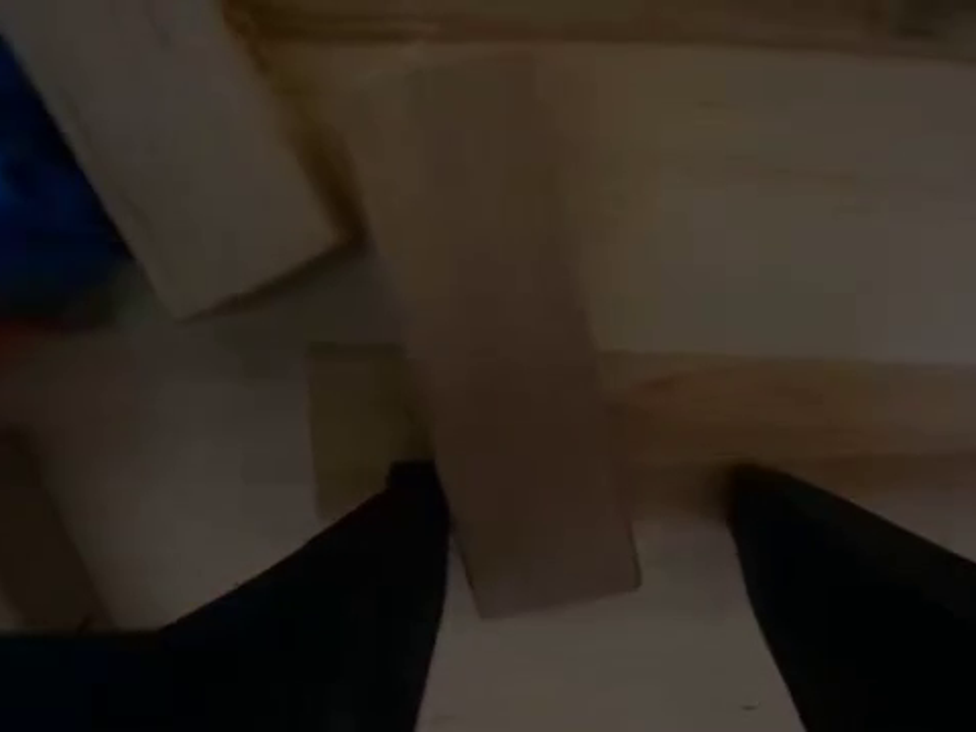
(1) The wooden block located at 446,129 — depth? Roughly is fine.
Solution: Roughly 8 cm.
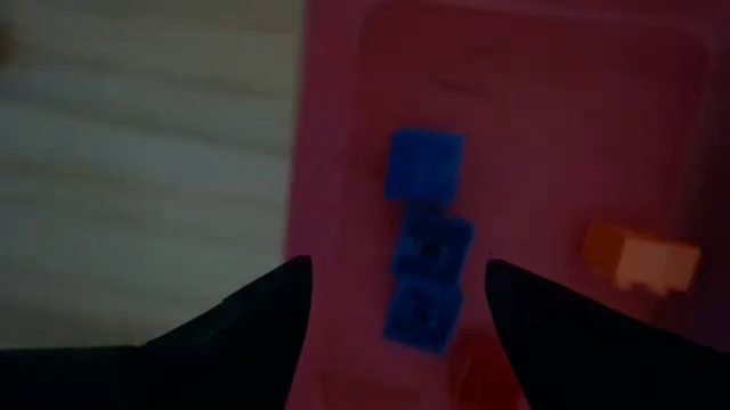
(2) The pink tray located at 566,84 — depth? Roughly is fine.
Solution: Roughly 18 cm.
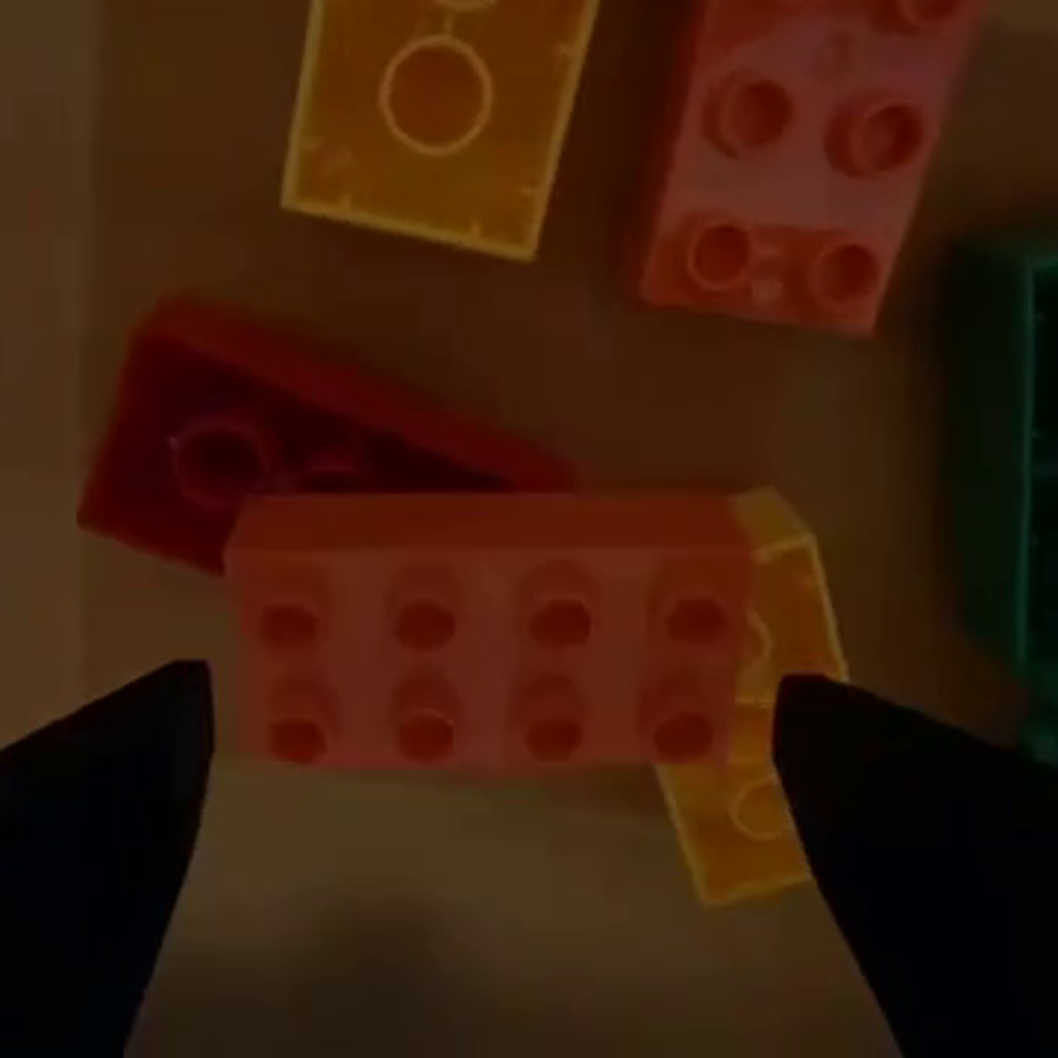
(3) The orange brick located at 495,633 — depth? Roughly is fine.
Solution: Roughly 12 cm.
